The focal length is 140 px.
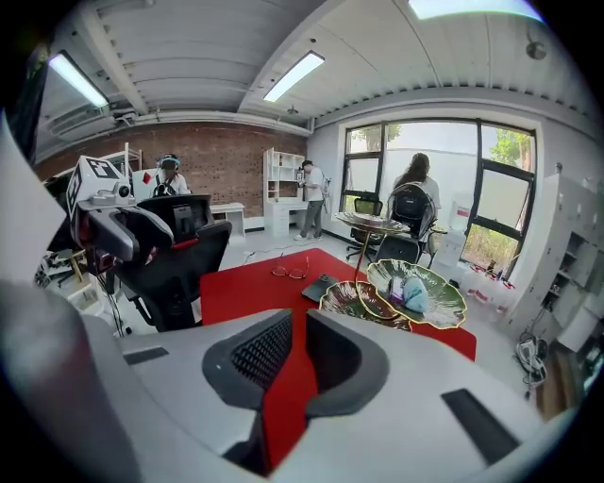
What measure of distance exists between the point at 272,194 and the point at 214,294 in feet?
11.021

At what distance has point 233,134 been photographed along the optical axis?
2653 mm

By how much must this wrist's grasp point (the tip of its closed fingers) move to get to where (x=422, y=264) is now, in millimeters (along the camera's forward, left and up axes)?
(1370, -1558, -283)

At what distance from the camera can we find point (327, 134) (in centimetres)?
277.0

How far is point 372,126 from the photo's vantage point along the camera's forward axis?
2070 millimetres

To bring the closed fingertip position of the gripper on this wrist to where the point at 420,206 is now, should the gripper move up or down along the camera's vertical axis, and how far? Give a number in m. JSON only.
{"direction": "up", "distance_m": 0.284}

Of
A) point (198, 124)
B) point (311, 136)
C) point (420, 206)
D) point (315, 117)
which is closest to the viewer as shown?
point (420, 206)

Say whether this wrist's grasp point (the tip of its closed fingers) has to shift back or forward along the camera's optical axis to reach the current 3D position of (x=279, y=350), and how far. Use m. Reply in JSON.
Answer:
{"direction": "back", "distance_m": 0.020}

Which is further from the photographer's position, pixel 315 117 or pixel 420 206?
pixel 315 117

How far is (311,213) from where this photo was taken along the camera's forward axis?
281.8 centimetres

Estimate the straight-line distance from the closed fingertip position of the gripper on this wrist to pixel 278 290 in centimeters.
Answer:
35.7

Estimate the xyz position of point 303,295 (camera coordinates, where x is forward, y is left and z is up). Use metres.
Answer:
(0.416, -0.009, -0.175)

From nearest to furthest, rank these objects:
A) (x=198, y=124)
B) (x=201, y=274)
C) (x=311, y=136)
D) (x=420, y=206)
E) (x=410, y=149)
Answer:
(x=201, y=274) < (x=420, y=206) < (x=410, y=149) < (x=198, y=124) < (x=311, y=136)

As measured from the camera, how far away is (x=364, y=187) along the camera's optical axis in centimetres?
255.4

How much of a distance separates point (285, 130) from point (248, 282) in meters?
3.686

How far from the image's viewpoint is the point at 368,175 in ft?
7.983

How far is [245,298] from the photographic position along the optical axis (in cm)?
39.4

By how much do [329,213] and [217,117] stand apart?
320.3 cm

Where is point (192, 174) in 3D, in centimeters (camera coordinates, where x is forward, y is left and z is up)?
(241.4, 227.5, 135.1)

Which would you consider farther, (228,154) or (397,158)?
(228,154)

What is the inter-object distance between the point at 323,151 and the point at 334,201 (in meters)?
1.228

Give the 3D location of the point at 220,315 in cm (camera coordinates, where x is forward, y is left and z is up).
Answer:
(32.9, 21.7, -21.0)

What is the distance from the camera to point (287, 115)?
2747 millimetres

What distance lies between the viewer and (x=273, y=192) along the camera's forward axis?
3452mm

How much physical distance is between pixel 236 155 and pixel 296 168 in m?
1.519

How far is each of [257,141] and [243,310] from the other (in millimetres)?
3845

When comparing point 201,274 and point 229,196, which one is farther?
point 229,196
